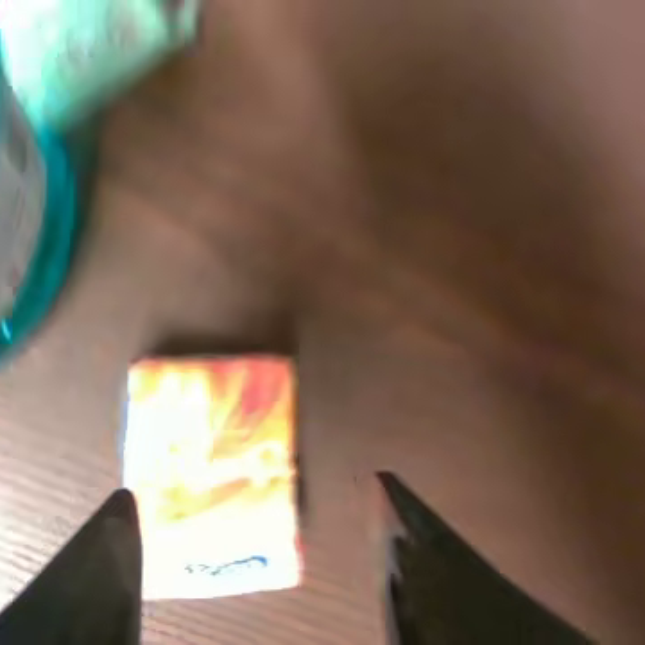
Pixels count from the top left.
**Question:** Find the distance between the small orange-and-white packet near (212, 470) and the camera.
[A] 0.180 m
[B] 0.094 m
[C] 0.343 m
**Answer:** [A] 0.180 m

**Question:** What's the grasp width for the small orange-and-white packet near (212, 470)?
[A] 0.121 m
[B] 0.054 m
[C] 0.081 m
[D] 0.183 m
**Answer:** [B] 0.054 m

